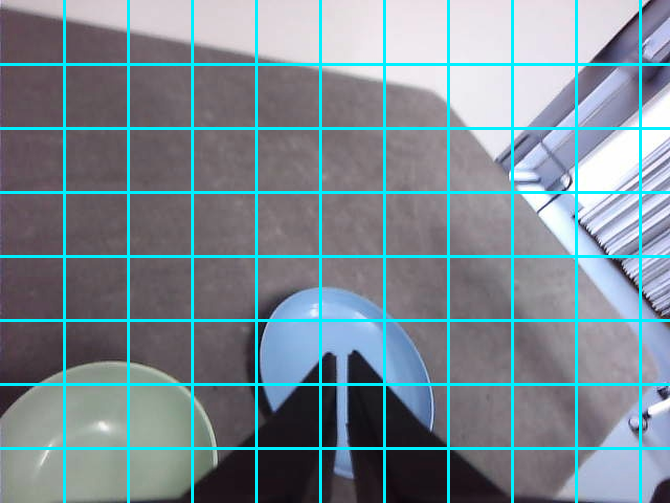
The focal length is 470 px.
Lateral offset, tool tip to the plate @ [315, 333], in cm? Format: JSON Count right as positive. {"right_cm": -3.0}
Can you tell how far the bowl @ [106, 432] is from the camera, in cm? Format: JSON {"estimate_cm": 35.1}
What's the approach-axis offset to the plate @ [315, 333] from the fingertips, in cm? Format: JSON {"estimate_cm": 34.0}
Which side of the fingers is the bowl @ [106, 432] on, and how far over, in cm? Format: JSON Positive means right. {"right_cm": -17.5}
